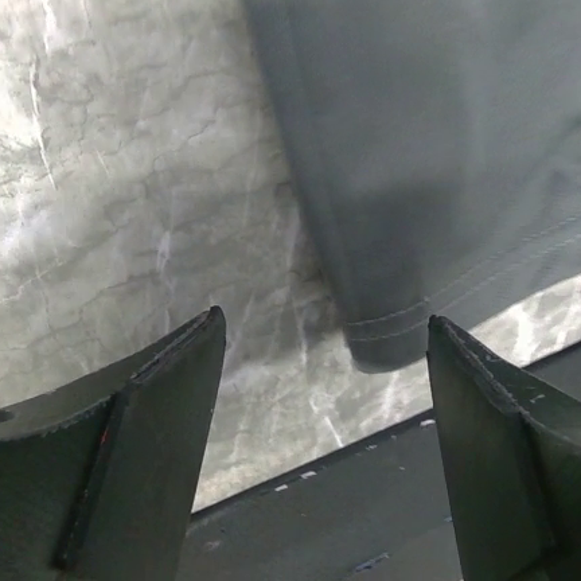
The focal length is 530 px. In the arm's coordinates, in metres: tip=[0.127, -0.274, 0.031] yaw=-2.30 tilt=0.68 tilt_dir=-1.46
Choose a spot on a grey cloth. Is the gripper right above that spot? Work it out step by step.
Grey cloth: at (483, 93)
Where the gripper would land: (296, 296)
Error right in the picture ≈ 0.064 m
Error up in the picture ≈ 0.060 m
Picture right, in the arm's axes = (cos(yaw), sin(yaw)) = (cos(-2.30), sin(-2.30)) = (-0.666, -0.746)
Picture up, in the arm's axes = (-sin(yaw), cos(yaw)) = (0.746, -0.666)
Move = error right · picture right + error up · picture up = 0.064 · (-0.666, -0.746) + 0.060 · (0.746, -0.666) = (0.002, -0.088) m
Target = tip + move = (0.127, -0.274) + (0.002, -0.088) = (0.129, -0.362) m
Distance to move = √(0.002² + (-0.088)²) = 0.088 m
Lined up (within 0.02 m)? 0.088 ≥ 0.02, so no
